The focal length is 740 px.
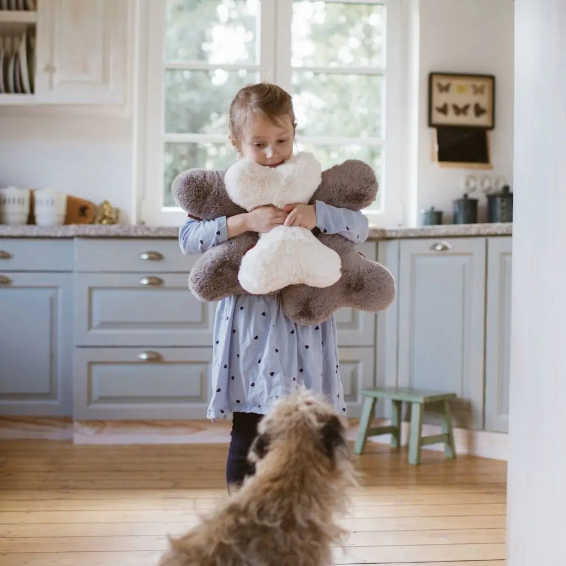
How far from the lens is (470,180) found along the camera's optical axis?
3479 millimetres

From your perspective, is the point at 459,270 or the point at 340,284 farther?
the point at 459,270

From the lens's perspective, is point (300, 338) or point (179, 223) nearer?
point (300, 338)

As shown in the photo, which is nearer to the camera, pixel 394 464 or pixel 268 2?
pixel 394 464

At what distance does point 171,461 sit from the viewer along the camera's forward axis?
110 inches

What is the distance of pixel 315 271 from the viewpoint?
1.43 m

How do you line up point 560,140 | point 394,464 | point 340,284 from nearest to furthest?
point 560,140, point 340,284, point 394,464

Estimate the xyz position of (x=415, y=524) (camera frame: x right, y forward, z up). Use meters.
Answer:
(0.37, 2.04, -0.67)

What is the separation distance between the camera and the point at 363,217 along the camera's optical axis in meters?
1.53

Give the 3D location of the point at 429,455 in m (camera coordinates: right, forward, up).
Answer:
(0.58, 2.91, -0.68)

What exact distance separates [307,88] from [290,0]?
0.42 m

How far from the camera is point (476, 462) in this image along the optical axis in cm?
280

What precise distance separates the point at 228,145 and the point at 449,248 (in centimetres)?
127

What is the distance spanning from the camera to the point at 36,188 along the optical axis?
3.51m

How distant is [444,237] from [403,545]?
1.41 metres

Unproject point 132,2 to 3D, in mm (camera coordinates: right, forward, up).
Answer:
(-678, 3340, 1266)

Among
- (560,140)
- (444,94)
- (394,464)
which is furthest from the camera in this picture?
(444,94)

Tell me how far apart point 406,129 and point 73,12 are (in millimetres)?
1630

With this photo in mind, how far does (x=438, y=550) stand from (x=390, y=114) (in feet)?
7.67

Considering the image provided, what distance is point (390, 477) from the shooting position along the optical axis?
2.54 m

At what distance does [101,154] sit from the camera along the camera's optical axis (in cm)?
353

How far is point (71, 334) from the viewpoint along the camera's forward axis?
3100mm

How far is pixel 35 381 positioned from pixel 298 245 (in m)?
2.03
